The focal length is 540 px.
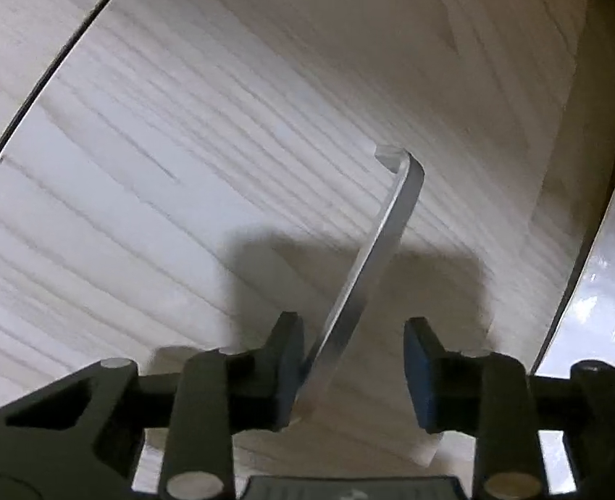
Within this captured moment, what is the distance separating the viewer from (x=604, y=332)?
0.932 ft

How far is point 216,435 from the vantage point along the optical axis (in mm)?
79

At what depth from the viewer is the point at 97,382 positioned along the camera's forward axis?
93 millimetres

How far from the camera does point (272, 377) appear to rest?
0.352 feet

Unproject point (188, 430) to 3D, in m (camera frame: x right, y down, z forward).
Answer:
(-0.019, 0.028, 0.080)

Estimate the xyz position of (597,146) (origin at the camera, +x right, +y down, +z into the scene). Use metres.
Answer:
(0.185, -0.066, 0.305)

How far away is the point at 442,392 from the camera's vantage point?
0.10 m

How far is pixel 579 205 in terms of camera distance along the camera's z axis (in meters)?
0.30

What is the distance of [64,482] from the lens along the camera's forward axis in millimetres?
64

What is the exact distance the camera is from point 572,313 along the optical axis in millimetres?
296

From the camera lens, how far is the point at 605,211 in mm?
304

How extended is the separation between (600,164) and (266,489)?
0.33 m

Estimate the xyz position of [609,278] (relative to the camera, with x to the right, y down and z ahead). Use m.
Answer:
(0.184, 0.019, 0.293)
